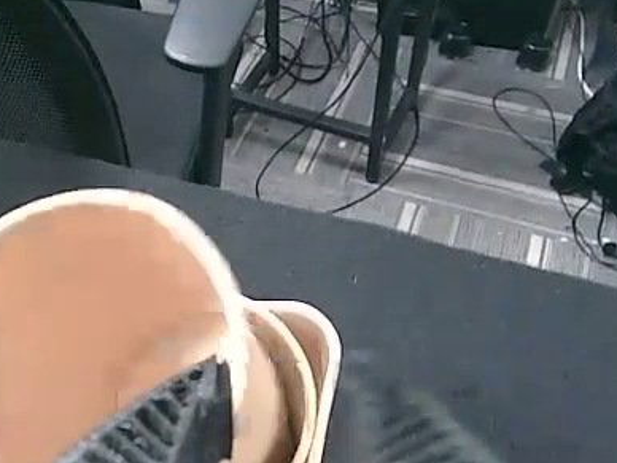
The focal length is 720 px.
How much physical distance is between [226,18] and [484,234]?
2.557ft

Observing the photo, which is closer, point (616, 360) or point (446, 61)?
point (616, 360)

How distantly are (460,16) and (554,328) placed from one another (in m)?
1.358

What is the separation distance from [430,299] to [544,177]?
1.087 meters

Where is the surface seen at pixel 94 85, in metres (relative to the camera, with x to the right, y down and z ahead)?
(-0.153, -0.105, 0.514)

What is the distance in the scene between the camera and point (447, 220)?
1.337 meters

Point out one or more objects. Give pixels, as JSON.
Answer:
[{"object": "tilted paper cup", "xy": [61, 341]}]

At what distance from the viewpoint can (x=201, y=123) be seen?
2.447 feet

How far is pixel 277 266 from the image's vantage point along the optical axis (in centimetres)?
39.5

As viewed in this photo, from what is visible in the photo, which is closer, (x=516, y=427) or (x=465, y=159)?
(x=516, y=427)

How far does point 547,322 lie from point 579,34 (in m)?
1.420

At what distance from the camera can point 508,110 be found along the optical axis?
1.496 metres

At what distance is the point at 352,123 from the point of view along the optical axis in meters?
1.406

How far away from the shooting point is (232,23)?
26.50 inches

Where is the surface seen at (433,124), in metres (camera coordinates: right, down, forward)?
(0.250, -0.214, 1.473)

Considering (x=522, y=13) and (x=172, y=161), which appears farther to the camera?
(x=522, y=13)

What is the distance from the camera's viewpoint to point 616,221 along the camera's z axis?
4.244 feet

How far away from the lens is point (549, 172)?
138.8 cm
